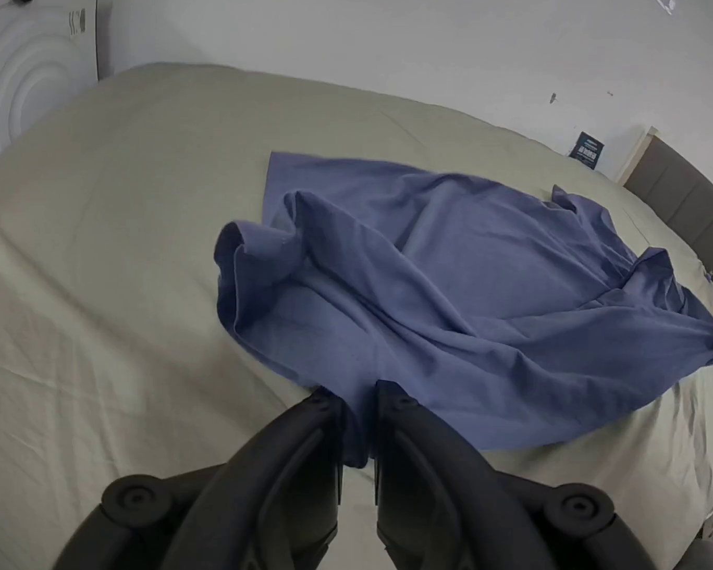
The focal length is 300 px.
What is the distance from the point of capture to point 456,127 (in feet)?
2.090

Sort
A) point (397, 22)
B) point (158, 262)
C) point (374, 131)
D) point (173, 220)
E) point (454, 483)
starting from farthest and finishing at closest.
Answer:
point (397, 22) → point (374, 131) → point (173, 220) → point (158, 262) → point (454, 483)

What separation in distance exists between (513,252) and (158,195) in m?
0.393

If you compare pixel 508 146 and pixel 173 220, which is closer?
pixel 173 220

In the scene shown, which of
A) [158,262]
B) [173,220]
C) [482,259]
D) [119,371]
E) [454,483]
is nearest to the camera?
[454,483]

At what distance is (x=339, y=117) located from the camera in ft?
1.603

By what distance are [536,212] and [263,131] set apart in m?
0.421

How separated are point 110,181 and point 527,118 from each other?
119.0 centimetres

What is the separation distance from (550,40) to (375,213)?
1.017 meters

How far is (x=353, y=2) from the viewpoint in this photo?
57.5 cm

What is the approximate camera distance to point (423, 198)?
32.1cm

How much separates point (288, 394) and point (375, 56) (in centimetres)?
92.1

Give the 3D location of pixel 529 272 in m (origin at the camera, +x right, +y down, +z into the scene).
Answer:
(0.187, -0.011, 0.286)

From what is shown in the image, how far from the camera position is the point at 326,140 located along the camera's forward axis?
40.7cm

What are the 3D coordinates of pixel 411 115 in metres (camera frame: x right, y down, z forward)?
(0.128, -0.397, 0.611)

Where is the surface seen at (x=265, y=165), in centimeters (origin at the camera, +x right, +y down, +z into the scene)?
(-11.1, -14.3, 32.9)

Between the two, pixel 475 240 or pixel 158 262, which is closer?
pixel 158 262

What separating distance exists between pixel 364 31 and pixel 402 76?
0.613 ft

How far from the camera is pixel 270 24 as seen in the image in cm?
61.0

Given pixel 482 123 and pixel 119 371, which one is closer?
pixel 119 371

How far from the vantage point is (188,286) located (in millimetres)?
206

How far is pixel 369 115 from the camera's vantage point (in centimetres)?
53.6

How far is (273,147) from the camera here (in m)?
0.361
